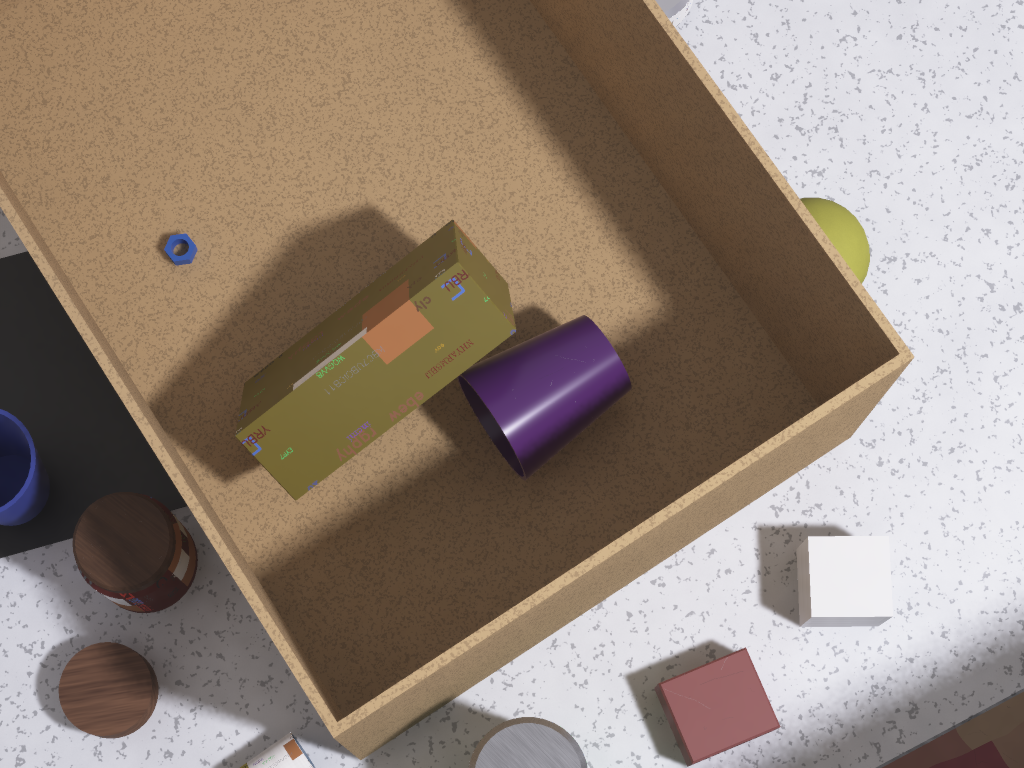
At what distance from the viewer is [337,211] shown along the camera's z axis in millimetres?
1410

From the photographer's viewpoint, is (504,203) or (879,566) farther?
(504,203)

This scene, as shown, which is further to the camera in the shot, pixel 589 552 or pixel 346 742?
pixel 589 552

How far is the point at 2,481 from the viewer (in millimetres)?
1360

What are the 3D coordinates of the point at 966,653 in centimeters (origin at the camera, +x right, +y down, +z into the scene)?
(30.6, 18.1, 134.1)

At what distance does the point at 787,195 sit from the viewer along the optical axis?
1186 mm

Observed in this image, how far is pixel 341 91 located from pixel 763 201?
358 millimetres

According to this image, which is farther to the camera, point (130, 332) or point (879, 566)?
point (130, 332)

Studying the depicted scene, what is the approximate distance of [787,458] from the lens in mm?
1243

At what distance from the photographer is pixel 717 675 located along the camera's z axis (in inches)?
51.16

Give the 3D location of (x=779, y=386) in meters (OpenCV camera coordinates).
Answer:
(0.185, 0.002, 1.381)

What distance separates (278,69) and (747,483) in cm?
47.3

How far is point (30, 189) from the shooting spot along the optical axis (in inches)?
55.63

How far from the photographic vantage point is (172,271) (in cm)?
139.9

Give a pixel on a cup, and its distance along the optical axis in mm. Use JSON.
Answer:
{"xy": [545, 392], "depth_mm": 1298}

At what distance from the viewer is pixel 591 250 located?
1404 mm

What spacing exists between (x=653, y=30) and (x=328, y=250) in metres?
0.304

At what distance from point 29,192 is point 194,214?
0.119 meters
